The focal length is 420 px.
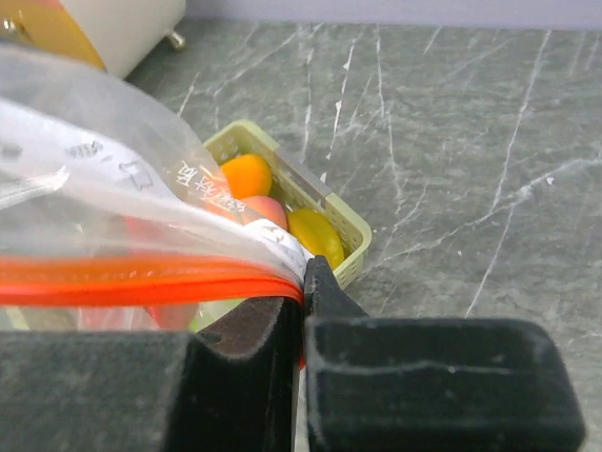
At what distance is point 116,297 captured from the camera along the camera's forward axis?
10.2 cm

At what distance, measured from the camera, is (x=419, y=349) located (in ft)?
0.107

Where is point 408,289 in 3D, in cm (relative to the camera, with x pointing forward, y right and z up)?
(42.5, 11.2, -6.5)

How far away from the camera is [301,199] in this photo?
44.9 cm

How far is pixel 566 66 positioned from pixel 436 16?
190 mm

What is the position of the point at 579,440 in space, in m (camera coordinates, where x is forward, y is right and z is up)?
(0.029, 0.020, -0.016)

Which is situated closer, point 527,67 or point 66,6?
point 66,6

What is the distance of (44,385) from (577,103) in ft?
1.992

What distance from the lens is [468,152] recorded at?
1.588ft

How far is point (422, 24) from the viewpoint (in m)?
0.590

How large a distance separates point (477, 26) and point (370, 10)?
0.156 metres

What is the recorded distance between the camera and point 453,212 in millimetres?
454

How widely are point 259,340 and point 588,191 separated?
0.491 metres

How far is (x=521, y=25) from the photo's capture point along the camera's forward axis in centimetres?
55.8

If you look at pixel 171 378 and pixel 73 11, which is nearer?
pixel 171 378

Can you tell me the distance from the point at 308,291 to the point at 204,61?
1.957ft

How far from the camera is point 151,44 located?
22.63 inches

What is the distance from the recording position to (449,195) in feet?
1.522

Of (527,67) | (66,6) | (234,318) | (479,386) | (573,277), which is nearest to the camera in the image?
(479,386)

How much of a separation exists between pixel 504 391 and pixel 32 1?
0.575 meters

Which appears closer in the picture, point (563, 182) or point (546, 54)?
point (563, 182)

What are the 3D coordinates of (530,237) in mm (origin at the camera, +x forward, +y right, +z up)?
(427, 245, -13)

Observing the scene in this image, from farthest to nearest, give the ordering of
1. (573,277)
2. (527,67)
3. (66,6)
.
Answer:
(527,67) → (66,6) → (573,277)
